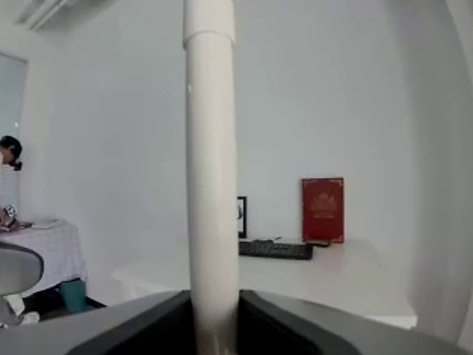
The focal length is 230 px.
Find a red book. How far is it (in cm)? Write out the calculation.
Pixel: (321, 194)
Opposite edges: (302, 210), (343, 210)
Size in the image = 343 - 302 = 41 px
Physical size: about 17.0 cm
Depth = focal length * physical size / size in the image = 230 * 17.0 / 41 = 95.4 cm
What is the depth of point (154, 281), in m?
0.586
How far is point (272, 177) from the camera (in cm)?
103.0
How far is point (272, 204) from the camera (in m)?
1.032
